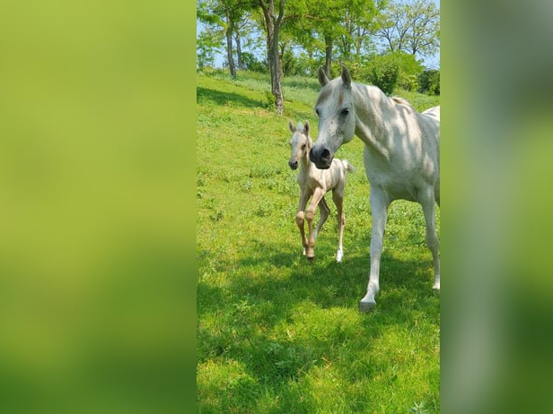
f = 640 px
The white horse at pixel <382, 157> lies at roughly four hundred twenty-one centimetres from the camera.
